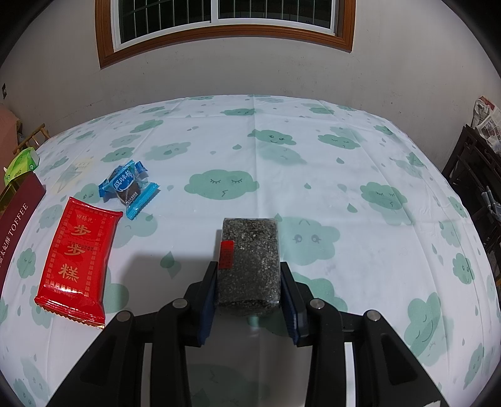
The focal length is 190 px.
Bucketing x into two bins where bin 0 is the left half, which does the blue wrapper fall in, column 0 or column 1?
column 0
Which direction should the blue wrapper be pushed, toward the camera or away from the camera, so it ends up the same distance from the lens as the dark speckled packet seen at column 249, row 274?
toward the camera
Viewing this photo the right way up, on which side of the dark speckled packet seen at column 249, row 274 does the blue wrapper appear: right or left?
left
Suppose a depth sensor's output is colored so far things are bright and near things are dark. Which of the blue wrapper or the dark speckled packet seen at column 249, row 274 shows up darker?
the dark speckled packet
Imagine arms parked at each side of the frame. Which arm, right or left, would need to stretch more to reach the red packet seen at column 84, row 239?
right
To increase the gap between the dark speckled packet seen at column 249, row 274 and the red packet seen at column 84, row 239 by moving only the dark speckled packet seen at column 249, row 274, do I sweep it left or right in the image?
right
